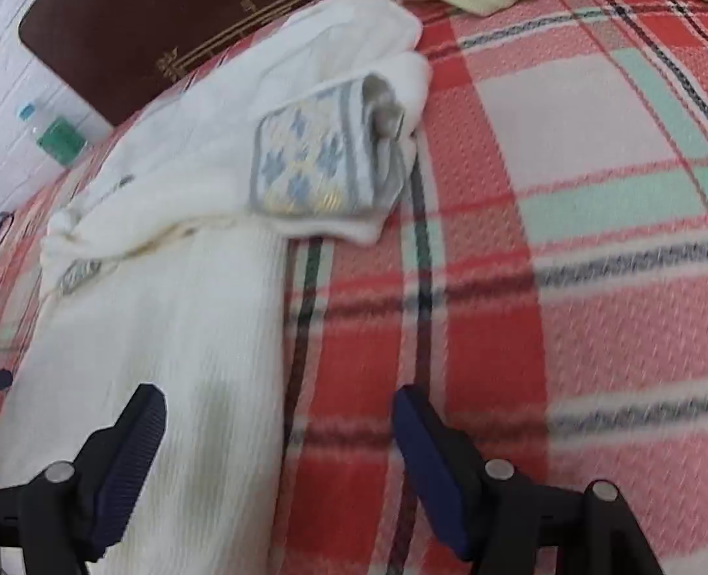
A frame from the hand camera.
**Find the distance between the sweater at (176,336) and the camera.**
Approximately 17.3 cm

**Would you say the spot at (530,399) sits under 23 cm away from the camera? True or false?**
True

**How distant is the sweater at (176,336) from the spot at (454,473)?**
Approximately 14.3 cm

